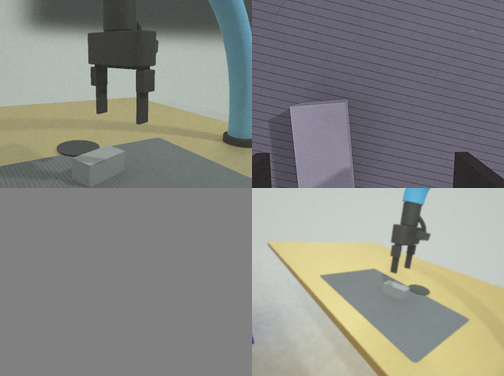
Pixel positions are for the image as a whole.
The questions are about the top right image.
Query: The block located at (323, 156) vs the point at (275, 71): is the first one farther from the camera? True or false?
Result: False.
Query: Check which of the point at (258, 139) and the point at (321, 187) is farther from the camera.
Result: The point at (258, 139).
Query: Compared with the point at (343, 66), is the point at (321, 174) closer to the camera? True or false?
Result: True.
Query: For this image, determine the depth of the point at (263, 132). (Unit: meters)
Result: 0.223 meters.
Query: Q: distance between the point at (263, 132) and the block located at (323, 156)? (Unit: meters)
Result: 0.078 meters.
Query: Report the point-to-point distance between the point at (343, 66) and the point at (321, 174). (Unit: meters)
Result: 0.105 meters.
